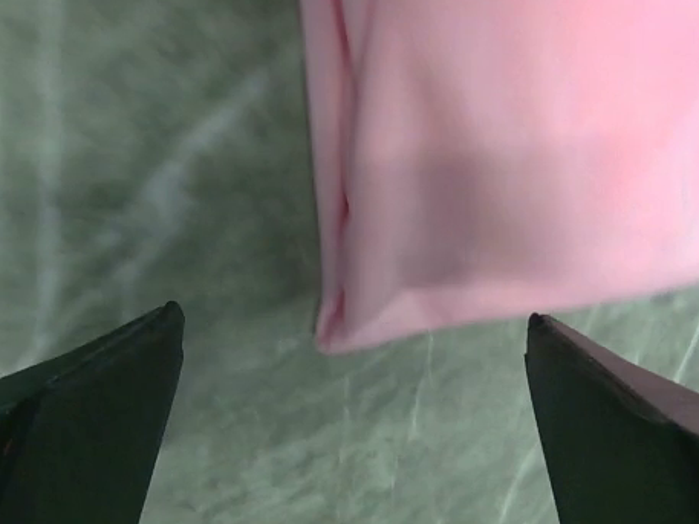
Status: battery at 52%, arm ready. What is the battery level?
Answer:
52%
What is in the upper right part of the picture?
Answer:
It is a piece of folded fabric.
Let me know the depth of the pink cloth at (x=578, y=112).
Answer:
Depth: 16.6cm.
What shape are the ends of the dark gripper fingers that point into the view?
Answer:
Tapered, wedge-like points
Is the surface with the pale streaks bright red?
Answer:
No, the surface with the pale streaks is a greyish green.
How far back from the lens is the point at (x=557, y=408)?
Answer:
Close to 12.2cm.
